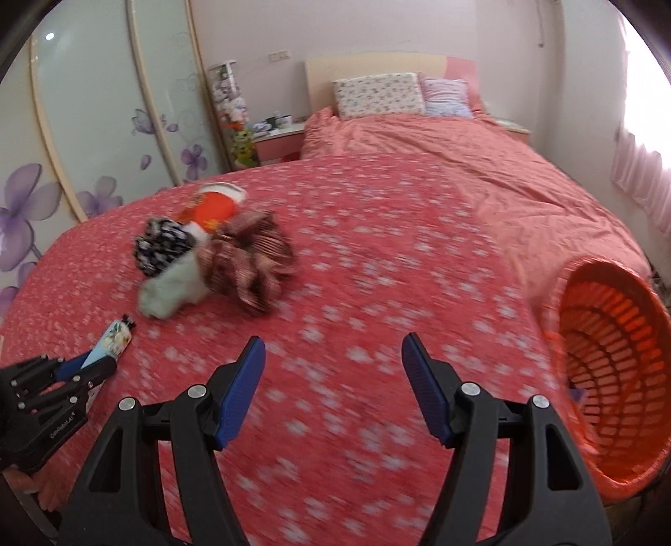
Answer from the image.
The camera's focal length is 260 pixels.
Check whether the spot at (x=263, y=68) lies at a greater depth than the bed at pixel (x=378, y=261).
Yep
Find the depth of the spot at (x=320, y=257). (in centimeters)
23.0 cm
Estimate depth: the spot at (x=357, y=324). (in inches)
7.0 in
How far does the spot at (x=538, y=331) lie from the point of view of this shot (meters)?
0.146 m
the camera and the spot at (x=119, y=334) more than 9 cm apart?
Yep
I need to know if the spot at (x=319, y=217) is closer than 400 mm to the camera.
Yep
